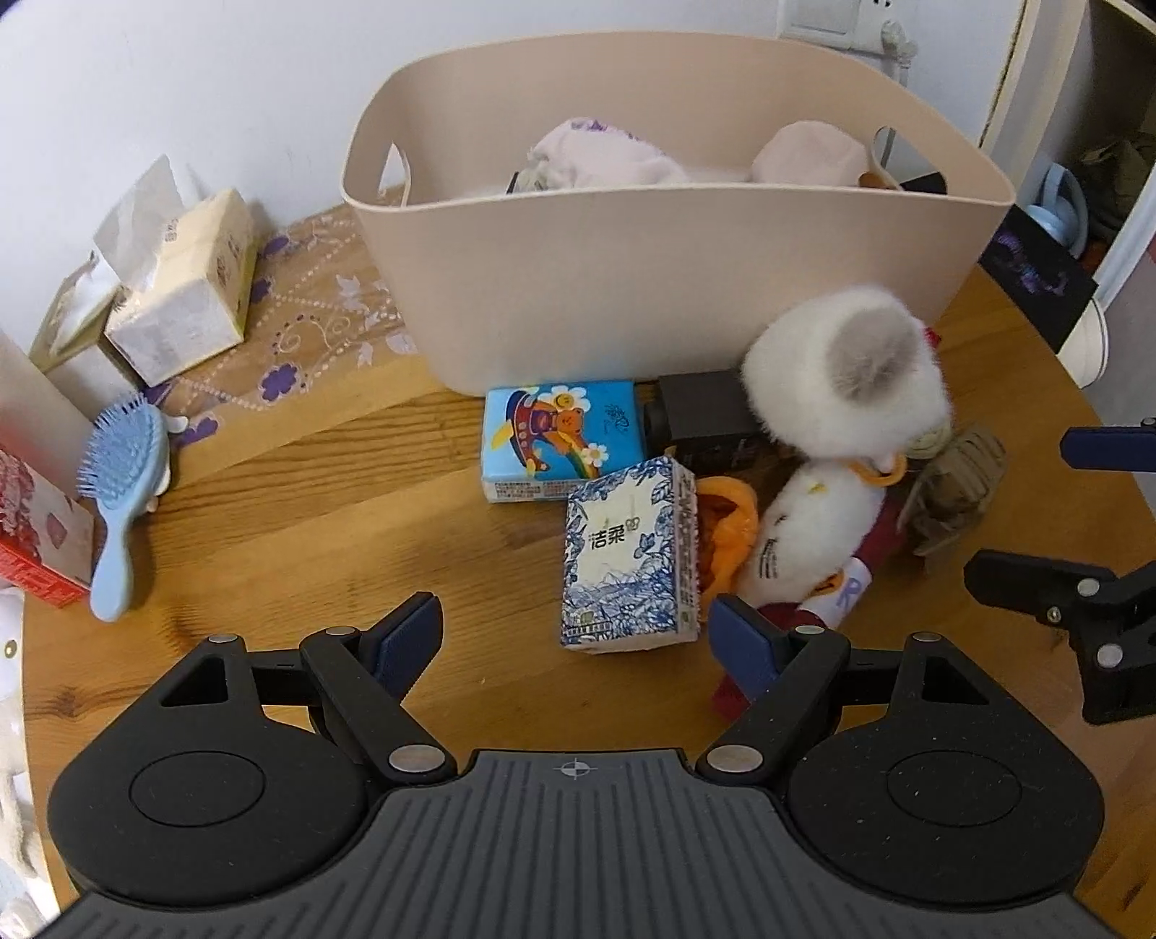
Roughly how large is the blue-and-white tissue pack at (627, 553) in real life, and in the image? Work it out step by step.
Actual size ~ 6.5 cm
Edges: (627, 468), (629, 650)
Size in pixels = sqrt((629 - 627)**2 + (650 - 468)**2) = 182 px
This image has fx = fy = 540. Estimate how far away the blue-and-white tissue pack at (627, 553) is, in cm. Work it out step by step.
Distance = focal length * actual size / size in pixels = 540 * 6.5 / 182 = 19.3 cm
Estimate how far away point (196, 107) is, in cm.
24.0
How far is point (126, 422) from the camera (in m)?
0.232
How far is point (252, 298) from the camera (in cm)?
31.3
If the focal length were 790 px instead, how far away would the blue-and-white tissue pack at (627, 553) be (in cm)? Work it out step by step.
Distance = focal length * actual size / size in pixels = 790 * 6.5 / 182 = 28.2 cm
